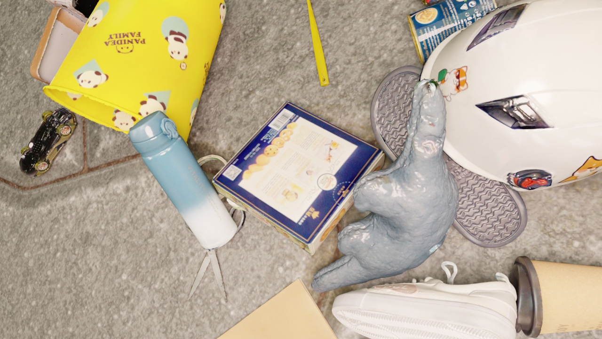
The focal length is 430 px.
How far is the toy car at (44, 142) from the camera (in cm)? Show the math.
Opposite edges: (66, 108), (27, 175)
Real span parallel to the image plane ≈ 15.7 cm
Apparent span = √((66 - 27)² + (175 - 108)²) = 78 px
Depth = focal length · real span / apparent span = 430 · 15.7 / 78 = 86.6 cm
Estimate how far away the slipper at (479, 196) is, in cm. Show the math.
Opposite edges: (381, 81), (508, 243)
Real span parallel to the image plane ≈ 28.1 cm
Apparent span = √((508 - 381)² + (243 - 81)²) = 206 px
Depth = focal length · real span / apparent span = 430 · 28.1 / 206 = 58.7 cm
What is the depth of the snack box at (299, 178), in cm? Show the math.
Opposite edges: (335, 126), (261, 220)
Real span parallel to the image plane ≈ 17.6 cm
Apparent span = √((335 - 261)² + (220 - 126)²) = 120 px
Depth = focal length · real span / apparent span = 430 · 17.6 / 120 = 63.1 cm
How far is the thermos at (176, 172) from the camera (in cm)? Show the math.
Opposite edges: (143, 117), (225, 244)
Real span parallel to the image plane ≈ 22.0 cm
Apparent span = √((225 - 143)² + (244 - 117)²) = 151 px
Depth = focal length · real span / apparent span = 430 · 22.0 / 151 = 62.6 cm
